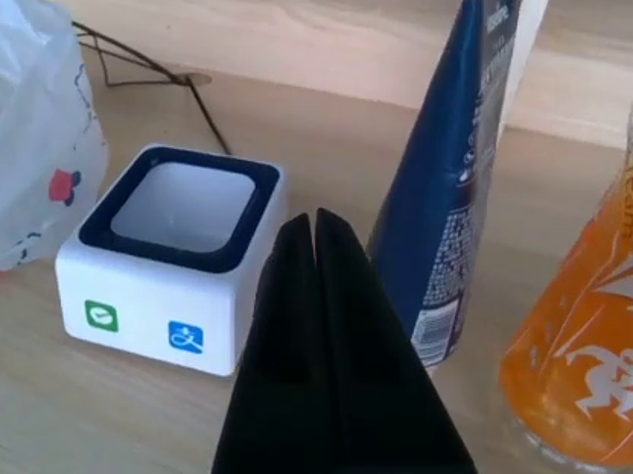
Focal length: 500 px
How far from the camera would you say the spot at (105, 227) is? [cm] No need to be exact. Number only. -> 26
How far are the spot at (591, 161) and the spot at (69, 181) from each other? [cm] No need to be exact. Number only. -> 46
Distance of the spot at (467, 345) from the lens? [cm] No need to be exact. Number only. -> 31
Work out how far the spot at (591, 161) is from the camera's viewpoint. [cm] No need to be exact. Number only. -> 49
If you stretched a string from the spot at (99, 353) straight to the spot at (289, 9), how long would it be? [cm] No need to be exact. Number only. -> 43
